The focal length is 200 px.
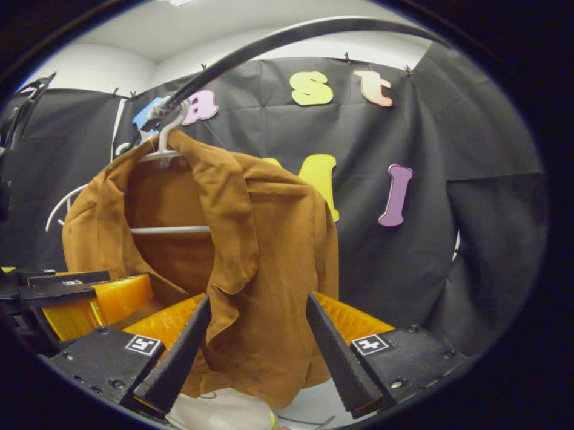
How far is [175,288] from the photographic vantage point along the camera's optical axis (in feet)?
0.609

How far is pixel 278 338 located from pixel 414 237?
772 mm

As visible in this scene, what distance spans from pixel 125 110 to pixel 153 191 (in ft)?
4.190

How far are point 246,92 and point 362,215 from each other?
801 millimetres

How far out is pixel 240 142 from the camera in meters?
0.735

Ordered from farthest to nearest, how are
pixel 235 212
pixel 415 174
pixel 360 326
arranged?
pixel 415 174
pixel 235 212
pixel 360 326

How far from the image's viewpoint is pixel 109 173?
14.3 centimetres

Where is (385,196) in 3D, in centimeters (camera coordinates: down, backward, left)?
(-8.6, -70.3, -39.6)

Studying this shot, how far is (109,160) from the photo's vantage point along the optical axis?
0.699m

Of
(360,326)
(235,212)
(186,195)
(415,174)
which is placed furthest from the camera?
(415,174)

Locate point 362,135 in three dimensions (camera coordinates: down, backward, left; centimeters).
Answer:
(-36.9, -69.6, -32.2)

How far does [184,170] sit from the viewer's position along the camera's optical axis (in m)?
0.187

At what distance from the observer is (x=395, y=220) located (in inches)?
27.87

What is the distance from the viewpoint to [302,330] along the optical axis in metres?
0.188

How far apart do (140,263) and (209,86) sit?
3.293ft

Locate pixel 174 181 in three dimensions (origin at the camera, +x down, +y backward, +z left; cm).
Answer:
(-4.5, -18.8, 12.4)

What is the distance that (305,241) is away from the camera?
19.2cm

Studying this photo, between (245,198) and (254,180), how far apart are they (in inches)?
0.92

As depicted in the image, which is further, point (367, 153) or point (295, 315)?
point (367, 153)

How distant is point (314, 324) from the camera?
11.7 cm

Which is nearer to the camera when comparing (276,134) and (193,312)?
(193,312)

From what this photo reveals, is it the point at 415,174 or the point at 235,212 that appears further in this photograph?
the point at 415,174

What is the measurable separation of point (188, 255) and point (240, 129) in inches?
28.28
